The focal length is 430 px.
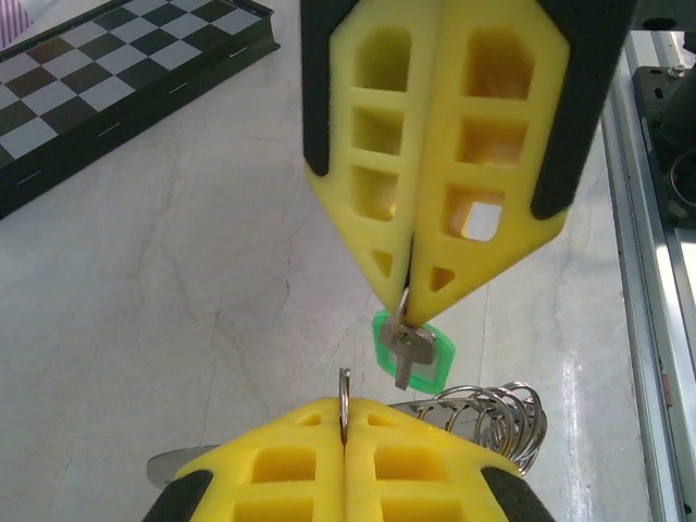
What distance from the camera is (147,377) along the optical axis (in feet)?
0.939

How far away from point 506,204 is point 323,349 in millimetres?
232

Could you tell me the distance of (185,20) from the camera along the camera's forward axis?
0.468 m

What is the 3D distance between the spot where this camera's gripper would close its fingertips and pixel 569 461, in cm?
21.2

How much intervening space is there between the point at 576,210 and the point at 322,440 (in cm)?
33.7

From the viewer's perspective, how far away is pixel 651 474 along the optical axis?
0.236 meters

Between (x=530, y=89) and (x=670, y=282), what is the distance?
1.034 feet

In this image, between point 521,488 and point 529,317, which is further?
point 529,317

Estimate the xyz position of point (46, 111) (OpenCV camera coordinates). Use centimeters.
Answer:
(-27.4, -14.0, 39.1)

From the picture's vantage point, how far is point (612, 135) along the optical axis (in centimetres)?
38.4

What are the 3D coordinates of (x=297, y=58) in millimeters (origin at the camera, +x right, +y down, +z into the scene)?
(-50, -232, 483)

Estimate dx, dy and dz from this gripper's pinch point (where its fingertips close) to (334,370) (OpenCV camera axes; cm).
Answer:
(-0.6, 3.6, 18.8)

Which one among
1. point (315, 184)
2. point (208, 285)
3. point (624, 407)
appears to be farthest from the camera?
point (208, 285)

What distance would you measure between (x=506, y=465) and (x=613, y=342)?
0.265m

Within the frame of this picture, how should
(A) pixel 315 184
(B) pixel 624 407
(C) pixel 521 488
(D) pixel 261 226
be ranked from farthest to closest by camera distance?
(D) pixel 261 226 > (B) pixel 624 407 > (A) pixel 315 184 > (C) pixel 521 488

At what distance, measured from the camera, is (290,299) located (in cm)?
31.2

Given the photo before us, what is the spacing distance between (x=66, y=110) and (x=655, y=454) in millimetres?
522

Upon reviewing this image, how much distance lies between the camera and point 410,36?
6.8cm

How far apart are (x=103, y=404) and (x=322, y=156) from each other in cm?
27.2

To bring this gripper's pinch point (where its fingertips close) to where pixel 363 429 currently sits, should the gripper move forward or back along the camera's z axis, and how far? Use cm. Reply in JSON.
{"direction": "back", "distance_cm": 1.7}

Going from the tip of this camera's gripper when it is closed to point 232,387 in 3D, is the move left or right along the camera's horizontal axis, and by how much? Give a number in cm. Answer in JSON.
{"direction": "left", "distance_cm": 7.2}

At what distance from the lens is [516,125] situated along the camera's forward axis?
6.6 cm

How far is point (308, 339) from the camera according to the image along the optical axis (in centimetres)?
29.4

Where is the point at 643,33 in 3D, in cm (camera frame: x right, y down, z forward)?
(33.3, -25.3, 46.7)

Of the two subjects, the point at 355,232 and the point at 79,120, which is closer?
the point at 355,232

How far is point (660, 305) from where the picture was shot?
11.40 inches

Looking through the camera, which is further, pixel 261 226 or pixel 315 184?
pixel 261 226
